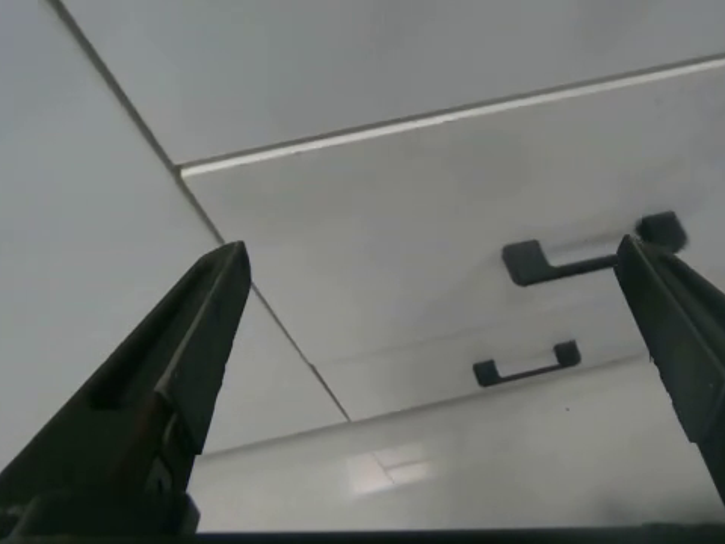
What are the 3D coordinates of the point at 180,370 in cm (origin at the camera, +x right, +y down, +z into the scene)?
(-3.2, 1.8, 9.0)

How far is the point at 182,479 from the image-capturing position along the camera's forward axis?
88mm

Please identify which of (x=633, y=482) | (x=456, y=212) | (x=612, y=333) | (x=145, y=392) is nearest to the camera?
(x=145, y=392)

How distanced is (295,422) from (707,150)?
398 mm

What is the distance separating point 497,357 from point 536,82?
0.297 metres

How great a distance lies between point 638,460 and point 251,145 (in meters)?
0.638

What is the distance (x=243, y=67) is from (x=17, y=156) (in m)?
0.081

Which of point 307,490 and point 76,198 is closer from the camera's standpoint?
point 76,198

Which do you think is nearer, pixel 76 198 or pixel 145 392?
pixel 145 392

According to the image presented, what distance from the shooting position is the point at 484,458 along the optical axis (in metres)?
0.617

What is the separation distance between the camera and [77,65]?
147mm

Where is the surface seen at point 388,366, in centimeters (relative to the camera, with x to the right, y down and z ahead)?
(2.2, 7.6, 39.6)

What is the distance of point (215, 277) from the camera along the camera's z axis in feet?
0.363

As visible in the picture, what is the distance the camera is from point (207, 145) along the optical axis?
179 millimetres

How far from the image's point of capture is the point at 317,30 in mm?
150

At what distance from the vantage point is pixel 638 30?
6.68 inches

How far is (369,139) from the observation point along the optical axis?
0.622 feet

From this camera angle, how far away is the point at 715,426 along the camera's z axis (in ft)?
0.276

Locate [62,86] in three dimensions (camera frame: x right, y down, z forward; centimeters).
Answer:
(-8.7, -5.4, 15.1)

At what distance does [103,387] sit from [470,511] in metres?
0.603

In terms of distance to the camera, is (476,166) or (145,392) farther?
(476,166)

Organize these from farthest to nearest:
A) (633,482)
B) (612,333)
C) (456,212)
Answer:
(633,482) → (612,333) → (456,212)

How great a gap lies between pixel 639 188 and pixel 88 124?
25.3 centimetres
